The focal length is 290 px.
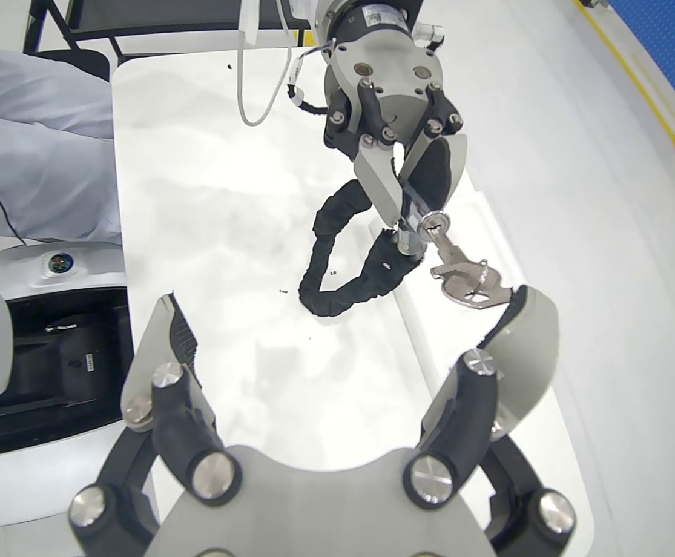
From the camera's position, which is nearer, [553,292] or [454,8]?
[553,292]

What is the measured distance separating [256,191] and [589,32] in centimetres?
306.3

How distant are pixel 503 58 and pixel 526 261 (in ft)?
4.258

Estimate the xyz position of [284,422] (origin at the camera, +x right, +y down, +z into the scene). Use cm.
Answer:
(-7.2, 19.4, 38.5)

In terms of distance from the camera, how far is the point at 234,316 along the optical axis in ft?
1.340

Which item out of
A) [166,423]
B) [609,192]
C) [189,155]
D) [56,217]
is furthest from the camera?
[609,192]

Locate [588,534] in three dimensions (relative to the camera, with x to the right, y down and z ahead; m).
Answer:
(0.413, 0.422, 0.425)

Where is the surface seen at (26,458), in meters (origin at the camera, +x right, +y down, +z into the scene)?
(-0.592, 0.342, 0.488)

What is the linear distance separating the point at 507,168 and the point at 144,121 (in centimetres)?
152.0

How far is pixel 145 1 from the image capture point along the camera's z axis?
2.468ft

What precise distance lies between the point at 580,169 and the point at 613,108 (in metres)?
0.746

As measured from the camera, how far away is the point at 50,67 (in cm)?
50.3

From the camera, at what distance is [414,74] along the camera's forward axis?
182 millimetres

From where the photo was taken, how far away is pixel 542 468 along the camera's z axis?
0.433 m

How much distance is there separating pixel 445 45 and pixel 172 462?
2.115 metres

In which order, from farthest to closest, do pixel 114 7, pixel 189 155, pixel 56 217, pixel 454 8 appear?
pixel 454 8, pixel 114 7, pixel 56 217, pixel 189 155

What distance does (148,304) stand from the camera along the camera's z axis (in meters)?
0.389

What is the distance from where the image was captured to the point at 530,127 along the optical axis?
1.520 metres

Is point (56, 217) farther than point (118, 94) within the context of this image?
Yes

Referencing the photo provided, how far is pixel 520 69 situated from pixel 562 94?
0.308 metres

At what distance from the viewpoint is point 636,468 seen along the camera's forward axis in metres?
1.111

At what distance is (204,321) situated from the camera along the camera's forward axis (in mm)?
398

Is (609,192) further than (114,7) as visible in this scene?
Yes
